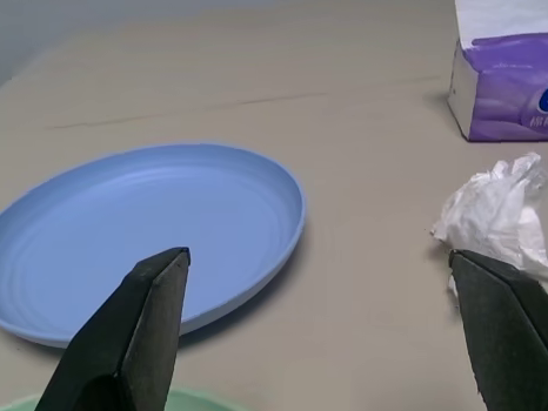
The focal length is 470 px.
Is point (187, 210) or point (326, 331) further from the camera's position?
point (187, 210)

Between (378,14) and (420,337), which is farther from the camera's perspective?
(378,14)

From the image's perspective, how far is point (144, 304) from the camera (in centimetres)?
9.0

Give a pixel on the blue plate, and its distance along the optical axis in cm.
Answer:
(135,235), 28.9 cm

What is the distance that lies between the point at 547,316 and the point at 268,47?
0.659 m

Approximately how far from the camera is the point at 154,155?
34.8 centimetres

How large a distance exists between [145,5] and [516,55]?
911 mm

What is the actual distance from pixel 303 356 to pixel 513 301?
13.1 centimetres

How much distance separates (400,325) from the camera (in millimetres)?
214

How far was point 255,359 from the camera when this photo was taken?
0.205 m

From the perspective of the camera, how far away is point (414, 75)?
51.7 cm

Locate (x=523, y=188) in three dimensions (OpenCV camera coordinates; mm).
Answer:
(122, -8, 222)

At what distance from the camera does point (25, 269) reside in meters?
0.263

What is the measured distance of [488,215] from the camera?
0.219m

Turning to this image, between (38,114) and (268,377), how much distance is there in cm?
46.4

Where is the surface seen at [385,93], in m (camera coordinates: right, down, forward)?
(0.115, -0.116, 0.477)

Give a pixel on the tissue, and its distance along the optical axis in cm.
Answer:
[499,217], 21.7 cm

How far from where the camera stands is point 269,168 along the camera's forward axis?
30.6cm

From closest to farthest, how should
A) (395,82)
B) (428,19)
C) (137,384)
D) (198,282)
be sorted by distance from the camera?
(137,384) → (198,282) → (395,82) → (428,19)
